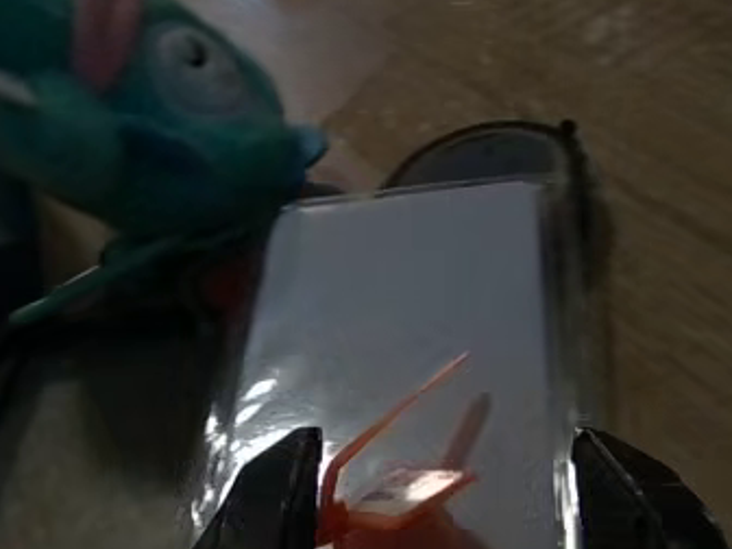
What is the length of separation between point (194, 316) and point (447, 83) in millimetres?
111

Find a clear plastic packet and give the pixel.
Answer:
[415, 489]

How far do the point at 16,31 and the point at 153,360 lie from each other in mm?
71

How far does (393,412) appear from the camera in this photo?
14.6 centimetres

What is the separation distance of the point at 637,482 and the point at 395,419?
0.059 m

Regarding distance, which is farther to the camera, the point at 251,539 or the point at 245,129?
the point at 245,129

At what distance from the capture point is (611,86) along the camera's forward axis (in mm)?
243

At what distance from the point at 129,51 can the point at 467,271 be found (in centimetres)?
8.5

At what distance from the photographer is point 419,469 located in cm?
13.6

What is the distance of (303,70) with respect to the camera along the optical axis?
0.943 ft

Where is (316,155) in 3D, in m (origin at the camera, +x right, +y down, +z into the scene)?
(-0.012, -0.029, 0.222)

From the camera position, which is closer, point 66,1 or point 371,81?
point 66,1

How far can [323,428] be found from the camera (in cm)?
14.7

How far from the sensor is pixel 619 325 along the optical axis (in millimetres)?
174

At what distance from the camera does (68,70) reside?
17.6 centimetres

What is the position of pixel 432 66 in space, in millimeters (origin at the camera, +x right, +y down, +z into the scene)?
(20, -63, 272)

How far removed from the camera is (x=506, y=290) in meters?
0.165

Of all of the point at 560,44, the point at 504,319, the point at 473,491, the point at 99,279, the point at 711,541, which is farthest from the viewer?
the point at 560,44
